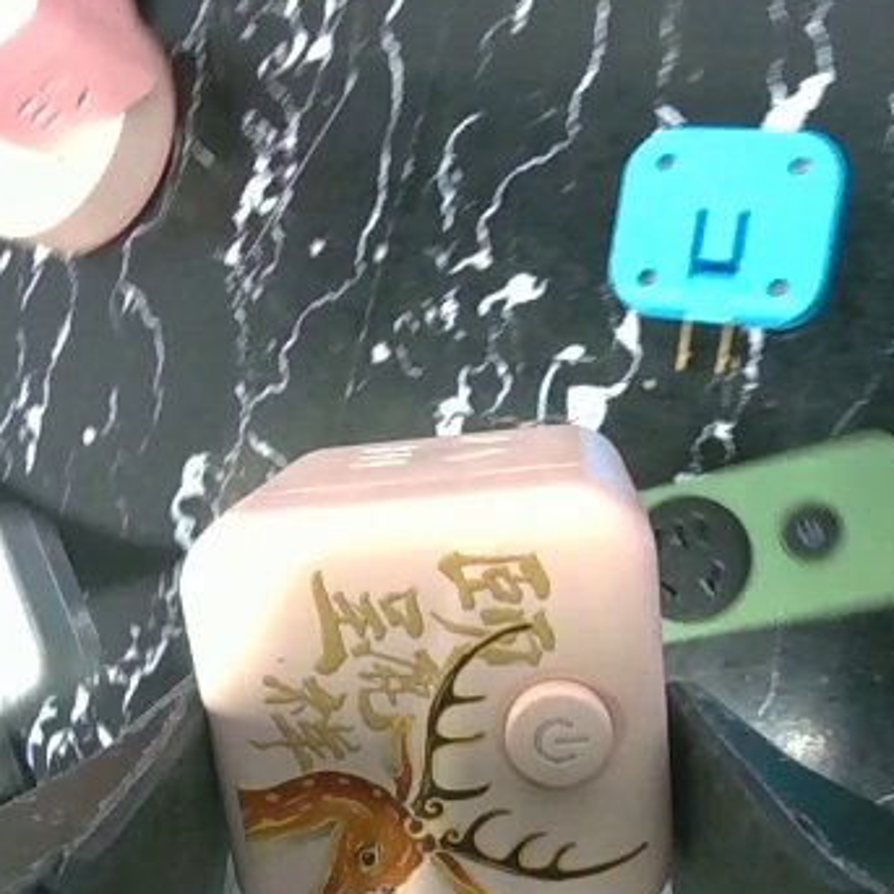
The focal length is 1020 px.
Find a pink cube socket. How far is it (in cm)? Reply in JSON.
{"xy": [16, 35], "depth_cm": 32.0}
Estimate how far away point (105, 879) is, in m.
0.087
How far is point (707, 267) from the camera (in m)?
0.309
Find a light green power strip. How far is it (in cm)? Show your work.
Location: (809, 535)
Opposite edges: (779, 457), (805, 619)
Apparent size = √((805 - 779)² + (619 - 457)²) = 164 px
True size ≈ 4.8 cm
Distance from the camera = focal length · true size / apparent size = 1020 · 4.8 / 164 = 29.9 cm
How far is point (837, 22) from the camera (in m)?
0.309
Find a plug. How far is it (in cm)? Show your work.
Location: (728, 212)
Opposite edges: (620, 210), (834, 237)
Apparent size = √((834 - 620)² + (237 - 210)²) = 216 px
True size ≈ 6.5 cm
Distance from the camera = focal length · true size / apparent size = 1020 · 6.5 / 216 = 30.7 cm
